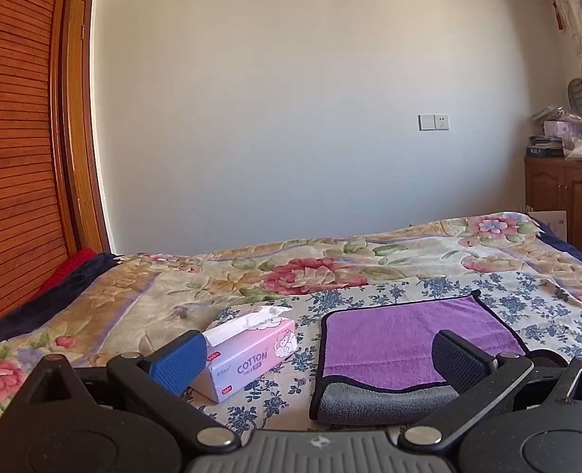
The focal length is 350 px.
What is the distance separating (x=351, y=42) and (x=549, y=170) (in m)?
1.276

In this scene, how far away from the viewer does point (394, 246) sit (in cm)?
102.8

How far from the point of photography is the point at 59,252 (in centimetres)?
87.8

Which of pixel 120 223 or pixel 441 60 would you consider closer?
pixel 441 60

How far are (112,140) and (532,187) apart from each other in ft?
8.186

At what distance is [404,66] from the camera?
1.685 metres

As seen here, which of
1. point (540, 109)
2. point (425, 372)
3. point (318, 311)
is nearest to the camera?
point (425, 372)

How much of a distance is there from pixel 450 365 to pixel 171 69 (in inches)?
80.79

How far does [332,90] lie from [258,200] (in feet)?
2.333

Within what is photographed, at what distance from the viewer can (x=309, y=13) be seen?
164.1 centimetres

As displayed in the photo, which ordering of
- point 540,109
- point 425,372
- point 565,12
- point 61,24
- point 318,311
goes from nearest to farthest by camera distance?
point 425,372 → point 318,311 → point 61,24 → point 565,12 → point 540,109

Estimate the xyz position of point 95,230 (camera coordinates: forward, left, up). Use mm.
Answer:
(1823, 1142, 43)

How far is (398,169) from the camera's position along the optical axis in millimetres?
1819

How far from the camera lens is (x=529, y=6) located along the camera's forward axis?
1482 millimetres

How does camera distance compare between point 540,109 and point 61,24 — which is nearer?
point 61,24

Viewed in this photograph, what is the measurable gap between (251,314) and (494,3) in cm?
225.6

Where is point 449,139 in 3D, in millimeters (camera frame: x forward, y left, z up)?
(1757, -865, 550)

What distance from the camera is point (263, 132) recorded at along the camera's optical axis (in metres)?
1.818

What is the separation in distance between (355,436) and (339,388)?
0.321 m

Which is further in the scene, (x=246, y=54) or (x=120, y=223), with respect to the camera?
(x=120, y=223)

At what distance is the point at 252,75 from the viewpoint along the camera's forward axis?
68.66 inches

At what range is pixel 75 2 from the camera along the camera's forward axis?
1.460 metres

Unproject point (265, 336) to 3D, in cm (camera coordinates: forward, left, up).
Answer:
(45.4, 3.6, -13.2)
